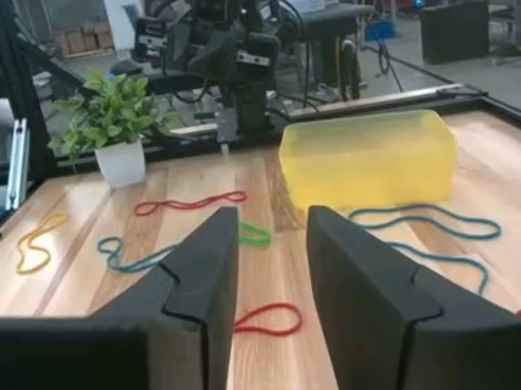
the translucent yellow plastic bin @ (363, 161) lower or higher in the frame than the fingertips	higher
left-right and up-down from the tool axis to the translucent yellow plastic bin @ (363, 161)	right by 0.131 m; down by 0.135 m
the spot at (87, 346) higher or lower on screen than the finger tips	lower
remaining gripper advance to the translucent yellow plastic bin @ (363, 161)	0.361 m
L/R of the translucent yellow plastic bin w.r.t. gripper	right
